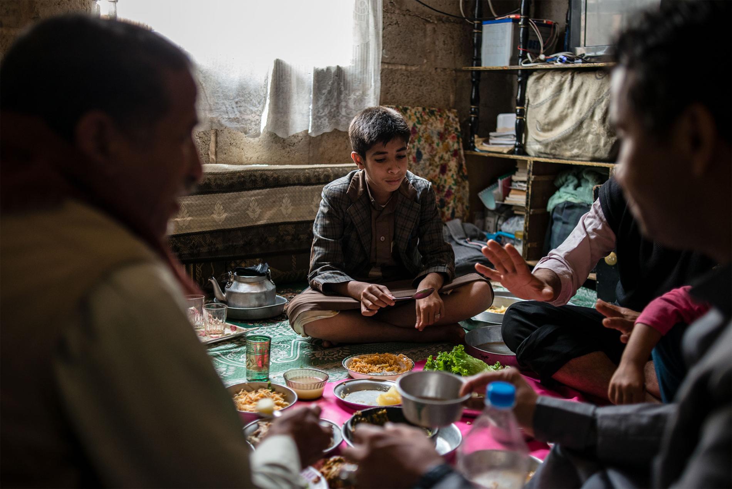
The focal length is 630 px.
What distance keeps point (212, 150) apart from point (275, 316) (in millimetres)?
1596

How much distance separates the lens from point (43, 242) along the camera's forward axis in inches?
30.2

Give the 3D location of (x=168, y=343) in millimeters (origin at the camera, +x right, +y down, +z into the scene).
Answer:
(-243, 122, 772)

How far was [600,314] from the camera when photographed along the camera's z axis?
8.19ft

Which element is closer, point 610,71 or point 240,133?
point 610,71

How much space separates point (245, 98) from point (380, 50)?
4.04 feet

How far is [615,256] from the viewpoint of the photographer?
3701 millimetres

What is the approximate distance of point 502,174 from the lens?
5.94 meters

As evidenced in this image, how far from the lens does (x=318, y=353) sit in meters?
3.02

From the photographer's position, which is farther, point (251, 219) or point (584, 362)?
point (251, 219)

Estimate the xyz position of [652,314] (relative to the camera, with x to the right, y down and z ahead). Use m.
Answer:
(0.89, 0.22, 1.94)

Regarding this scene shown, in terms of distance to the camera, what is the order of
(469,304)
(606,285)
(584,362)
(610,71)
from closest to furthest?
(610,71) → (584,362) → (469,304) → (606,285)

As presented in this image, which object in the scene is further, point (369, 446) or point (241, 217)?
point (241, 217)

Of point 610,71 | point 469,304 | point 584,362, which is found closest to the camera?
point 610,71

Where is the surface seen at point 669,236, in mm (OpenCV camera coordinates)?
(463, -11, 958)

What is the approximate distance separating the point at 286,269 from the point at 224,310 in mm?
1383

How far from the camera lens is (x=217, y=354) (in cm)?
293

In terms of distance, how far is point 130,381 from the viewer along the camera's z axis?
2.43 feet

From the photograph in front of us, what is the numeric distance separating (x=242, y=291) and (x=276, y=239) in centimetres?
88

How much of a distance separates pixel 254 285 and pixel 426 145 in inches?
93.5

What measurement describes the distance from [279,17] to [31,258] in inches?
161

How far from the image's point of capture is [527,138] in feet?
16.6

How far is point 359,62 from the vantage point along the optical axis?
491 centimetres
